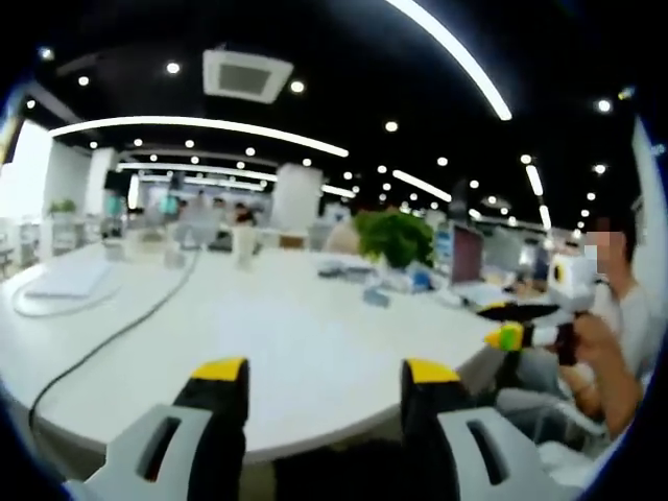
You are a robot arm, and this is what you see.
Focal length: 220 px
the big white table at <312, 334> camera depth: 0.35 meters.
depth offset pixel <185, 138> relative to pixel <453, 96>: 2.20 meters.
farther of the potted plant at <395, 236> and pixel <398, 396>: The potted plant at <395, 236>.
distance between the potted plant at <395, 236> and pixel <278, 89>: 2.58 meters.
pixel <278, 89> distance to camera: 2.08 meters.
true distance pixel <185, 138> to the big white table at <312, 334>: 6.24 meters.
